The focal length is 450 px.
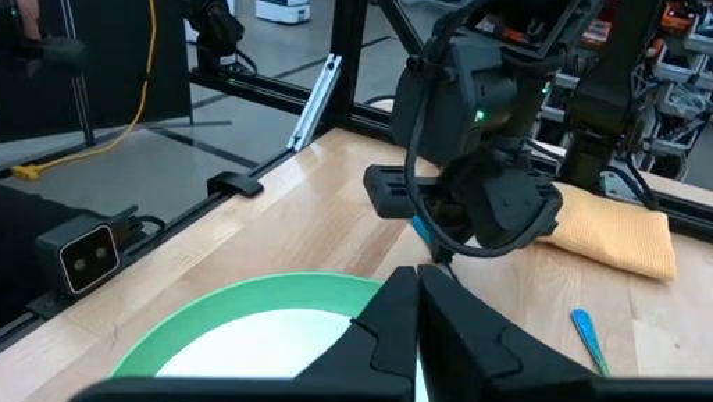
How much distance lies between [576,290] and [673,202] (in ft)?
0.89

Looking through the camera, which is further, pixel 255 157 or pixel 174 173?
pixel 255 157

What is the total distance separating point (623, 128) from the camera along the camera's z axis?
52.0cm

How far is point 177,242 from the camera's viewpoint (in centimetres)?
42.0

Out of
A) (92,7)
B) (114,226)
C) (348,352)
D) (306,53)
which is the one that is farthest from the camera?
(306,53)

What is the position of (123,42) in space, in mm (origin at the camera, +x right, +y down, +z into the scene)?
(-1096, -744, 2144)

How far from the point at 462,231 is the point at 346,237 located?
0.411ft

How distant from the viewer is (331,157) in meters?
0.61

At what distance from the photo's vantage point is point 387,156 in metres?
0.63

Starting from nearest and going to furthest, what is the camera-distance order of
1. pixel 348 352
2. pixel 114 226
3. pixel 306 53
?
pixel 348 352 < pixel 114 226 < pixel 306 53

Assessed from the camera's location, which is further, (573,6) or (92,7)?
(92,7)

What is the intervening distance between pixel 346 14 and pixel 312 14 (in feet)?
15.46

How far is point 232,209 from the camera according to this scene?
0.48 meters

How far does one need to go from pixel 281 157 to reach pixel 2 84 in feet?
6.47

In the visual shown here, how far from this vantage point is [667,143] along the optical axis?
185.4 centimetres

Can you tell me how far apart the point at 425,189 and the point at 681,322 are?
28.2cm

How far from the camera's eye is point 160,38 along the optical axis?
7.401 ft

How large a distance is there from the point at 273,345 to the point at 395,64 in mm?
3339

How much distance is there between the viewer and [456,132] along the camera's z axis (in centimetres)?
27.5

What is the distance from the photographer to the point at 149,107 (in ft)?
7.79

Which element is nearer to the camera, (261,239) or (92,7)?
(261,239)

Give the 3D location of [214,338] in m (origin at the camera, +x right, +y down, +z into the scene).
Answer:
(-0.078, 0.076, 0.249)

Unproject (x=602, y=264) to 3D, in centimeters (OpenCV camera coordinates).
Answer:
(26.6, 6.9, 47.6)
